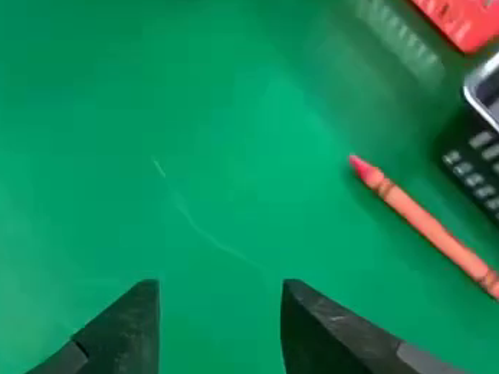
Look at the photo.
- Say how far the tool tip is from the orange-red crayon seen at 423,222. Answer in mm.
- 141mm
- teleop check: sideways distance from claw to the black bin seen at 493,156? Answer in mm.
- 113mm to the right
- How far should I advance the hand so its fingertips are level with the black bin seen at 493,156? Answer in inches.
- 3.5in
